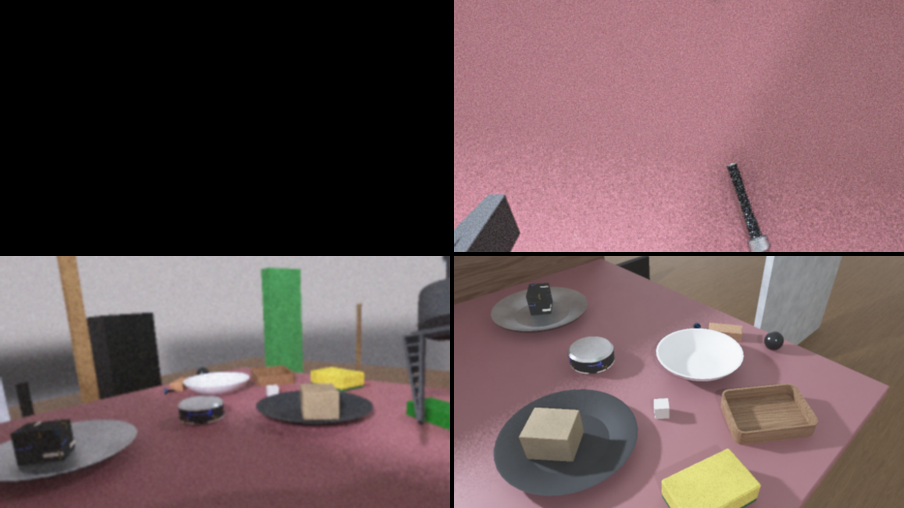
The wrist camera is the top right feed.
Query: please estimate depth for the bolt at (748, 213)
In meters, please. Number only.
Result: 0.154
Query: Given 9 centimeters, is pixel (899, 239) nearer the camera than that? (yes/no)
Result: No
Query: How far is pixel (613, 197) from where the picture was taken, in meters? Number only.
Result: 0.177
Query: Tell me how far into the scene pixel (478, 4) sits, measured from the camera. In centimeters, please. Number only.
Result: 21.2
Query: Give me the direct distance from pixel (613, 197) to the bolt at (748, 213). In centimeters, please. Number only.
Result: 6.4
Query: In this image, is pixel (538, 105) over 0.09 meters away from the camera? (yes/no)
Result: Yes
